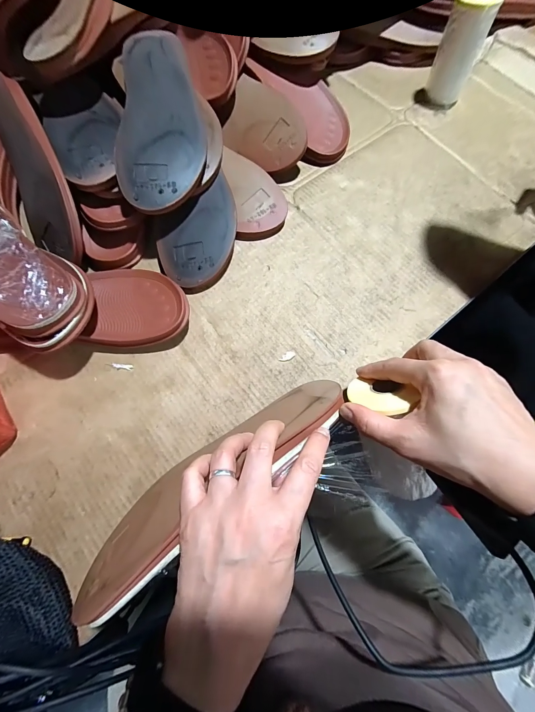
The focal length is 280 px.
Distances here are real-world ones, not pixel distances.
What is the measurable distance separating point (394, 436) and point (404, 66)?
0.634 m

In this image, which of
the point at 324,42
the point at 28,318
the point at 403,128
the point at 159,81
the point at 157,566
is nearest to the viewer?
the point at 157,566

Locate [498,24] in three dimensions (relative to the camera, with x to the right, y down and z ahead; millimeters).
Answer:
(381, -548, 469)

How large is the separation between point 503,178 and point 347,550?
56.6 centimetres

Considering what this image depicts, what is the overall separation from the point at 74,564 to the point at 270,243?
40.4 centimetres

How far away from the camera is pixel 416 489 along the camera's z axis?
0.253 m

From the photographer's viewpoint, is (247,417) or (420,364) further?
(247,417)

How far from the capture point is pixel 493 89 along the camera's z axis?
45.7cm

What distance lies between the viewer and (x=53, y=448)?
0.298 meters

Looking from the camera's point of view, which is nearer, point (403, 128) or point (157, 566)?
point (157, 566)

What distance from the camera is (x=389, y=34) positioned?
461mm

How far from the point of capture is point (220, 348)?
0.333 meters

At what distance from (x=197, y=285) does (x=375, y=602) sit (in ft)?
1.398

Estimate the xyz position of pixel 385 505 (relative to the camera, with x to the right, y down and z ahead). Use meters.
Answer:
(0.398, 0.504, 0.960)

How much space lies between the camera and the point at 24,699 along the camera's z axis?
21.1cm

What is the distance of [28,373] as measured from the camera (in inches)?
12.83

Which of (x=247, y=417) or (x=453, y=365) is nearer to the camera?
(x=453, y=365)

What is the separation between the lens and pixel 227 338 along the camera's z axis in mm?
337

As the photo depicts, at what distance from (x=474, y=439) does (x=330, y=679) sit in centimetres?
24.8

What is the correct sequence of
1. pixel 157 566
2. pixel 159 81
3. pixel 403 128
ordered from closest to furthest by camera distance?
pixel 157 566
pixel 159 81
pixel 403 128

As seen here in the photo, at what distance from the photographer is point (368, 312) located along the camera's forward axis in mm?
345

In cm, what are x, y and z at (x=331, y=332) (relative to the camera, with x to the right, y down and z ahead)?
(7.6, -2.8, 33.8)

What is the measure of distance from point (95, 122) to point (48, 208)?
12.3 cm
